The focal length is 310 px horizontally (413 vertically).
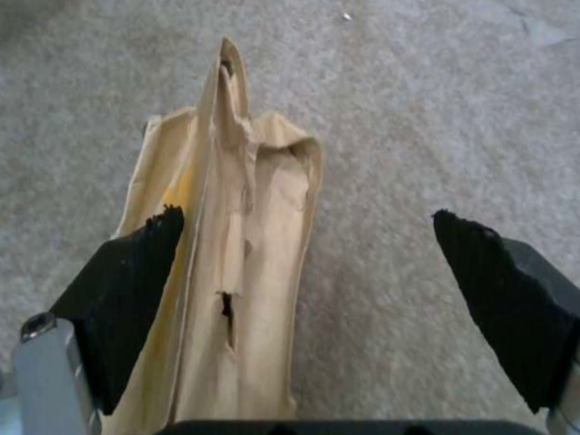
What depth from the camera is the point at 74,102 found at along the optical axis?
8.02 inches

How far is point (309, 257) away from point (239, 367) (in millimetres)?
73

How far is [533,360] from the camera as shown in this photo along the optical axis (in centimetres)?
7.9

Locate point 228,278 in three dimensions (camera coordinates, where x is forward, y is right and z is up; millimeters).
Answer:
(110, -22, -16)

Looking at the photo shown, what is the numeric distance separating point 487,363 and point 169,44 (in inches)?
10.67

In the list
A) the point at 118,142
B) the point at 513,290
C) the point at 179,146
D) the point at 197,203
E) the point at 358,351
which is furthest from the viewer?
the point at 118,142

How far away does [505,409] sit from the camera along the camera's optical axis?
15.8 cm

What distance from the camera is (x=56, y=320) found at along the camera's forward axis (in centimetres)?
6.7

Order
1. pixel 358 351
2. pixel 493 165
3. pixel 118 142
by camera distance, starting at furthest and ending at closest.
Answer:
pixel 493 165 > pixel 118 142 > pixel 358 351

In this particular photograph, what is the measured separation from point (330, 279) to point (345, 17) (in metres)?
0.214

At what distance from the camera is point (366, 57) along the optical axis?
0.277 meters

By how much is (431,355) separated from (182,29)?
0.255 meters

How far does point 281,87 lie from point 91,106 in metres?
0.133

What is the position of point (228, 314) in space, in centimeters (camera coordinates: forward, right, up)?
(11.6, -2.3, -2.7)

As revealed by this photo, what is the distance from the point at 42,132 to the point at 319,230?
0.179m

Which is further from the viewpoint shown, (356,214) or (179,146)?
(356,214)

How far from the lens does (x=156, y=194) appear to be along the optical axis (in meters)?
0.131

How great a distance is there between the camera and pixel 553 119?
0.275 metres

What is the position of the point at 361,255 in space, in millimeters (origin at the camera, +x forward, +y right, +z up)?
(186, 43, -17)

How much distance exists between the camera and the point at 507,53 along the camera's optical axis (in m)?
0.314

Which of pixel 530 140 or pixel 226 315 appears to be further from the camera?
pixel 530 140

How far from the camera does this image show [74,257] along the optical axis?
158 millimetres

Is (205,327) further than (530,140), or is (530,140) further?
(530,140)
